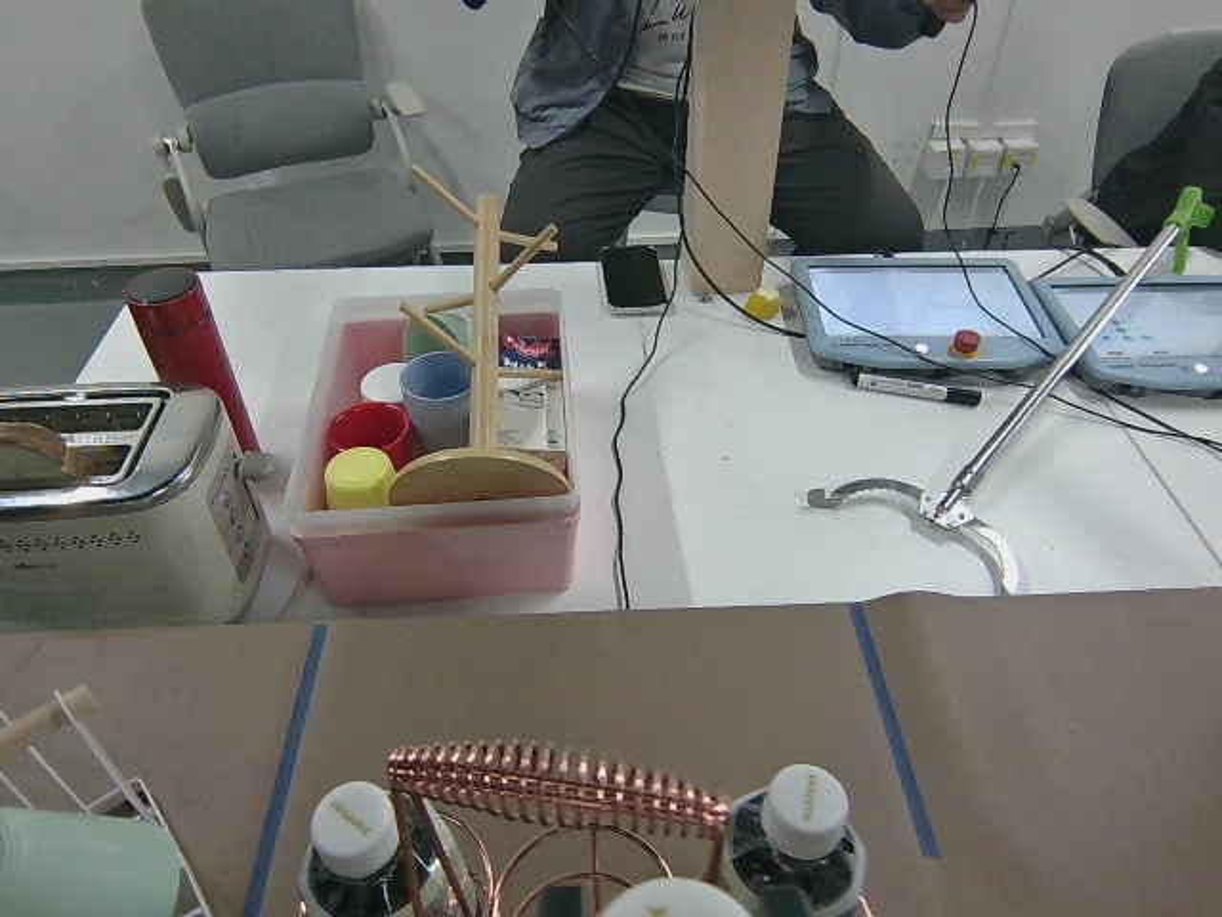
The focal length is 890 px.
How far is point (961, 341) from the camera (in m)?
1.02
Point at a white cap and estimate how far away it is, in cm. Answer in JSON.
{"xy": [804, 812], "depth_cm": 33.1}
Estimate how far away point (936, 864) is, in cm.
52.9
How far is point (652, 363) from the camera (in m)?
1.07
